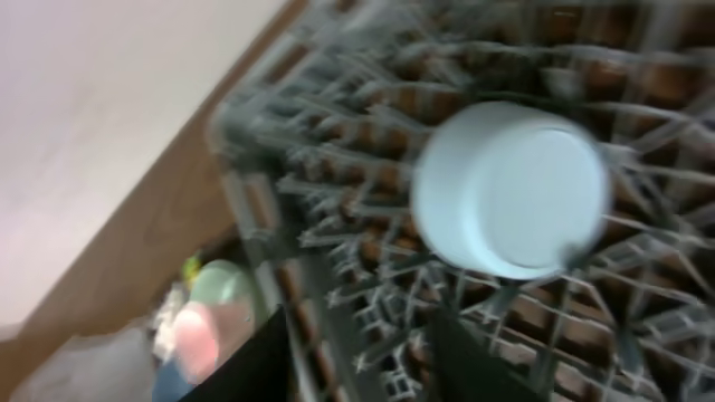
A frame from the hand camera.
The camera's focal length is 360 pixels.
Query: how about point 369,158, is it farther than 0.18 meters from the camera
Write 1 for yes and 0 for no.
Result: 1
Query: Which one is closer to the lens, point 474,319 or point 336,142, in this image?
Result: It's point 474,319.
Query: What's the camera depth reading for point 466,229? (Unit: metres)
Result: 0.225 meters or so.
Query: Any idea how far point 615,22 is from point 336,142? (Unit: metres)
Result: Around 0.248 meters.
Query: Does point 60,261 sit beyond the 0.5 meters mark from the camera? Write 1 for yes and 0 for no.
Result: 1
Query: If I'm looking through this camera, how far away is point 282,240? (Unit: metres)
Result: About 0.347 meters.
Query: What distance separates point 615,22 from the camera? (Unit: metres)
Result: Its depth is about 0.251 meters.
